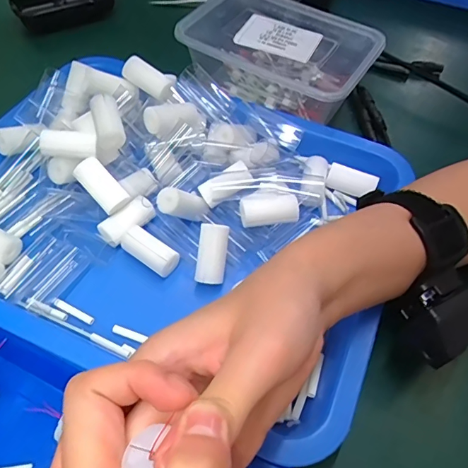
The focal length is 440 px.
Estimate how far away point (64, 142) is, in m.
0.321
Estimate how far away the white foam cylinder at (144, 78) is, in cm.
36.9
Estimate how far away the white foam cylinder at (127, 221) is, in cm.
32.5
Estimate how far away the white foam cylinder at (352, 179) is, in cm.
37.0
